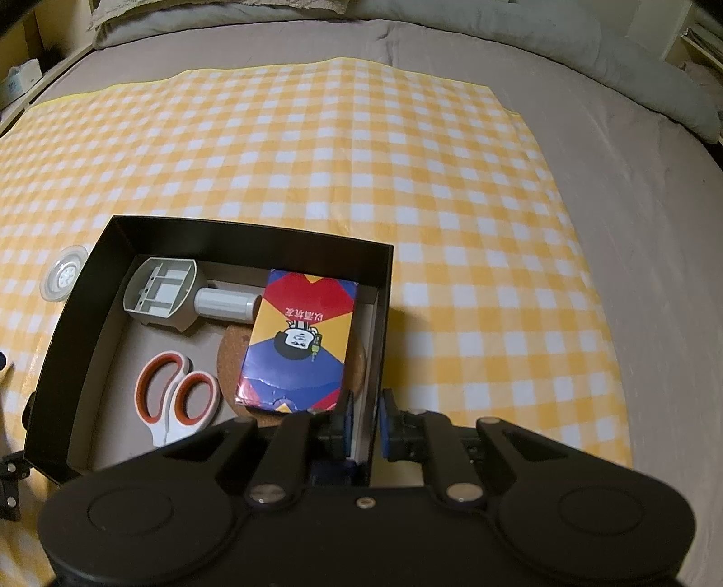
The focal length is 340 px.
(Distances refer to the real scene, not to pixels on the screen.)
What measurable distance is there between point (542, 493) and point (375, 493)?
0.031 metres

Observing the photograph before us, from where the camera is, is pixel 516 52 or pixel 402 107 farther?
pixel 516 52

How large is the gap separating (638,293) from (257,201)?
0.412m

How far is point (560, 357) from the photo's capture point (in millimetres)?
244

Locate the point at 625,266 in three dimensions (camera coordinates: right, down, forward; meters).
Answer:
(0.298, -0.055, 0.306)

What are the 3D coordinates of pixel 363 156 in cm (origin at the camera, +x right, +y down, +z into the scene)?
(-0.6, -16.0, 31.7)

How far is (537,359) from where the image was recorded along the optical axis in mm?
241

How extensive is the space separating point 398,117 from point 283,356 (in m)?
0.326

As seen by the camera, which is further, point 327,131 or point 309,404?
point 327,131

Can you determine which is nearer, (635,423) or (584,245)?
(635,423)

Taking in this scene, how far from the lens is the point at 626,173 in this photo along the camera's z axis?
1.320 ft

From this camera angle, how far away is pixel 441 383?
8.90 inches

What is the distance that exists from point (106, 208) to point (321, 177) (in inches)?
9.47

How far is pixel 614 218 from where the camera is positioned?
34.2 cm

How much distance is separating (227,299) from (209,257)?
0.037 metres

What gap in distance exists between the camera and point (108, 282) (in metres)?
0.188

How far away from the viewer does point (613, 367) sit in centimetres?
24.4

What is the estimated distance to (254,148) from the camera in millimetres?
316

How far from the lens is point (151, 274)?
0.222 metres

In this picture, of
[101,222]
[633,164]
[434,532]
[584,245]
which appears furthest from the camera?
[633,164]

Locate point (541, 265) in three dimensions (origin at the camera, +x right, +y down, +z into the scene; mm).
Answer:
(161, -45, 285)

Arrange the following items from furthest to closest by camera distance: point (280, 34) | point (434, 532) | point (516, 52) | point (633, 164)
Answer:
point (516, 52) → point (280, 34) → point (633, 164) → point (434, 532)

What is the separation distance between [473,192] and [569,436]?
0.248 metres
